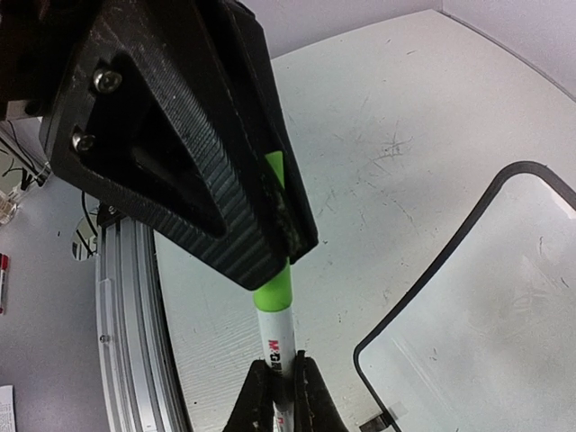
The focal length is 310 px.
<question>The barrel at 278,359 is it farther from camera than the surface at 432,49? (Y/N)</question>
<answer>N</answer>
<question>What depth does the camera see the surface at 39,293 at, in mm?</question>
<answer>408 mm</answer>
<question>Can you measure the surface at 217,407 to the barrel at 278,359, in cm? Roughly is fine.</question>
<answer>24 cm</answer>
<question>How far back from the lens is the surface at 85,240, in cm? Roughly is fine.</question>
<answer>44 cm</answer>
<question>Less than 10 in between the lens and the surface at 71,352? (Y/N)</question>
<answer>N</answer>
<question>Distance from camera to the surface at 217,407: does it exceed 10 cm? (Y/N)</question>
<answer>Y</answer>
